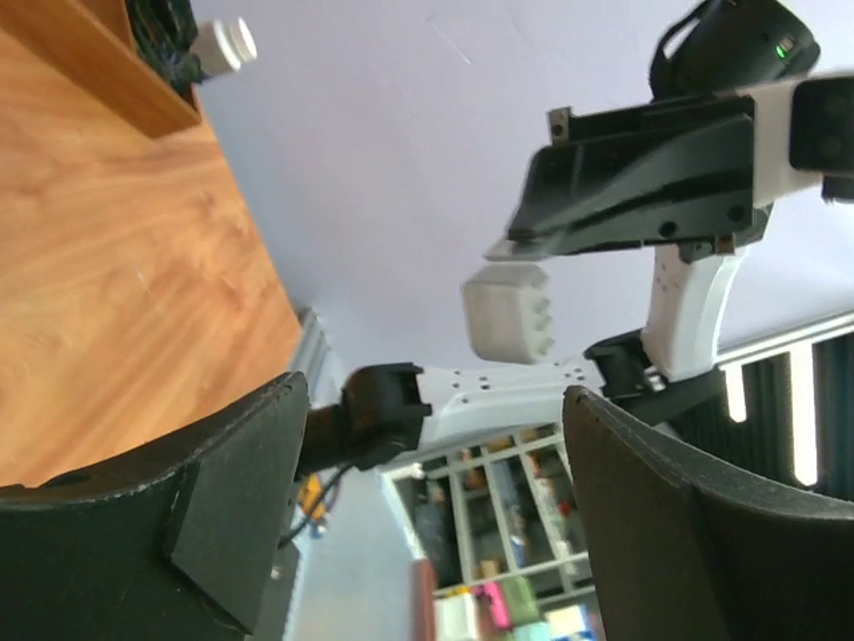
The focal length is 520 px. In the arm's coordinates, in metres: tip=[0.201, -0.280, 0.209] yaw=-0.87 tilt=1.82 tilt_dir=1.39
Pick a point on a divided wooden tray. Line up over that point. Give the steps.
Divided wooden tray: pixel (82, 36)
Where the gripper would land: left of the picture
Error right in the picture ≈ -0.249 m, after correcting for the viewing angle (in raw pixels, the point is right of the landing spot)
Error up in the picture ≈ 0.214 m
Picture right, in the arm's axes = (cos(yaw), sin(yaw)) = (cos(-0.87), sin(-0.87)) = (0.645, -0.764)
Picture up, in the arm's axes = (-sin(yaw), cos(yaw)) = (0.764, 0.645)
Move = error right × picture right + error up × picture up = -0.249 × (0.645, -0.764) + 0.214 × (0.764, 0.645) = (0.003, 0.328) m
New position = tip + move = (0.201, -0.280) + (0.003, 0.328) = (0.204, 0.048) m
Length of the move = √(0.003² + 0.328²) = 0.328 m
Lined up already (within 0.02 m)? 0.328 ≥ 0.02, so no
